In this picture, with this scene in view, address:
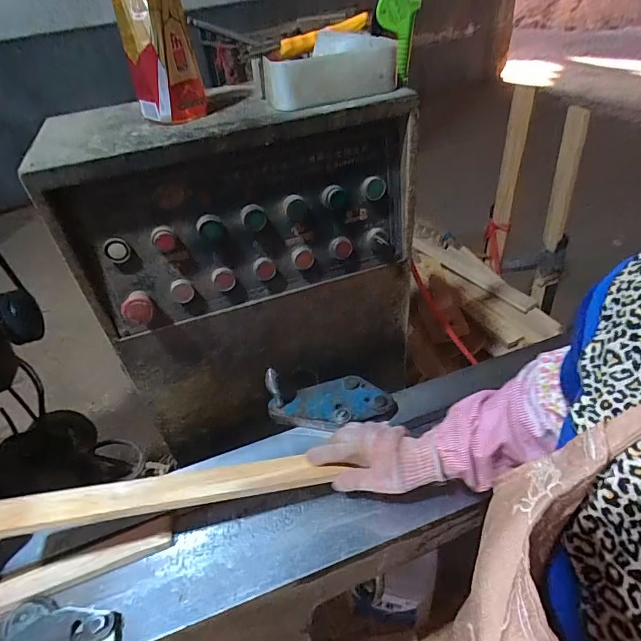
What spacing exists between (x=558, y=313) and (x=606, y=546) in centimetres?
106.7

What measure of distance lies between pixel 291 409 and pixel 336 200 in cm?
32.5

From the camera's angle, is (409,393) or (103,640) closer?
(103,640)

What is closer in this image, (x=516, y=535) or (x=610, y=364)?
(x=610, y=364)

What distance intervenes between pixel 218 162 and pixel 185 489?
39.2 cm

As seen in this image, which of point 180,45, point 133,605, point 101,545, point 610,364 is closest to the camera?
point 610,364

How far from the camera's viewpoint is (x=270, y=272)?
59.5 cm

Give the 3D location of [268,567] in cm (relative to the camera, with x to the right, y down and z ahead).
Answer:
(-6.6, 31.3, 55.2)

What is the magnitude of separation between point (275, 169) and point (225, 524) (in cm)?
47.5

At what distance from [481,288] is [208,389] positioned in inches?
35.31

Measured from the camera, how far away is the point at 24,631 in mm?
503

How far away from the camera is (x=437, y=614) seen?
3.686ft

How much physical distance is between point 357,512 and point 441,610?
2.528 ft

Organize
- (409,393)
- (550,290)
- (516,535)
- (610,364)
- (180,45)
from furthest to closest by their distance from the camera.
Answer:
(550,290) → (409,393) → (180,45) → (516,535) → (610,364)

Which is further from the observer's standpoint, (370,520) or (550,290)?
(550,290)

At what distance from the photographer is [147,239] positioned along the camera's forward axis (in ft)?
1.709

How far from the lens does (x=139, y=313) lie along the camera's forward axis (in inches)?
21.12

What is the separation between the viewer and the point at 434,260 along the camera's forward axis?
4.573ft

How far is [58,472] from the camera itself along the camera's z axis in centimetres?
96.3

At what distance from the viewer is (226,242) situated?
55.3 cm

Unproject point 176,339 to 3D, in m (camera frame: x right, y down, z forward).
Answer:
(-0.200, 0.026, 0.605)

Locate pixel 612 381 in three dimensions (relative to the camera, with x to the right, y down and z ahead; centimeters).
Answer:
(16.6, 3.5, 24.9)

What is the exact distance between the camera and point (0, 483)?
2.833ft
